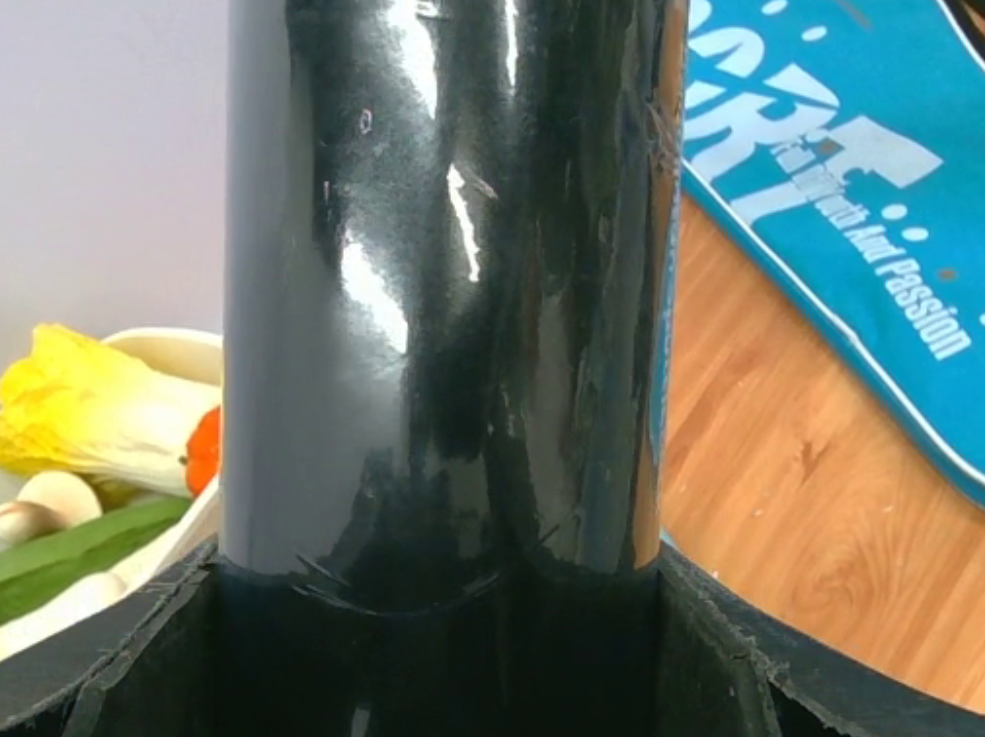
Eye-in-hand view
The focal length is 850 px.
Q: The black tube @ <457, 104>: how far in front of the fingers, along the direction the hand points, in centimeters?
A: 0.9
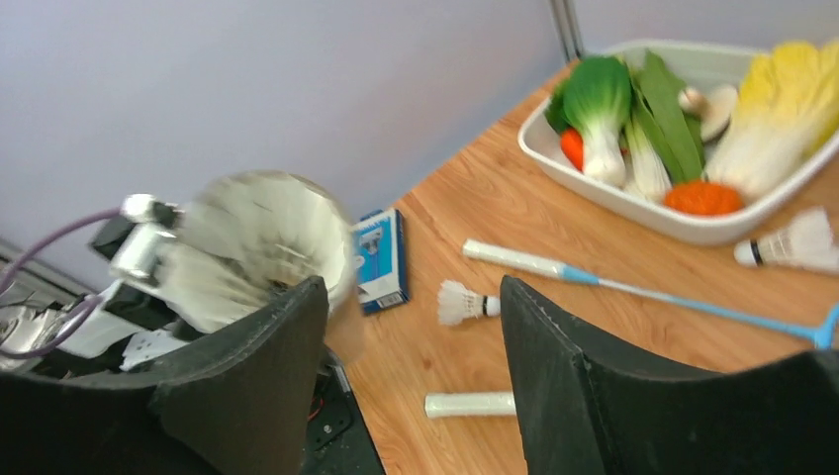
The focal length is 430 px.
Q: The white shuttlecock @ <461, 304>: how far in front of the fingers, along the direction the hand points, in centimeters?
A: 21.5
